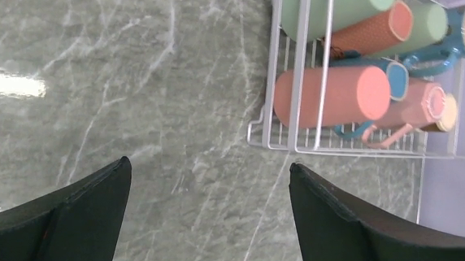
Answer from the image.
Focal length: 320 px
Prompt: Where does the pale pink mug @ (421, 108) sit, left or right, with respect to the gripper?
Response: Right.

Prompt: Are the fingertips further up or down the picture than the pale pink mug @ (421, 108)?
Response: Down.

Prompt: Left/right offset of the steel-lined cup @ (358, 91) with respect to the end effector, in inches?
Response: 5.9 inches to the right.

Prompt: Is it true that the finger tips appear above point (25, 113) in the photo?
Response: No.

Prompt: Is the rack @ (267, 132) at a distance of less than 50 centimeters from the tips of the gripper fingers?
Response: Yes.

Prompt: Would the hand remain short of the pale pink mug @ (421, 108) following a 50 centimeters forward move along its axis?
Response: No.

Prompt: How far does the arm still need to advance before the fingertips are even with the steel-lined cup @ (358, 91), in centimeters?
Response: 16.9 centimeters.

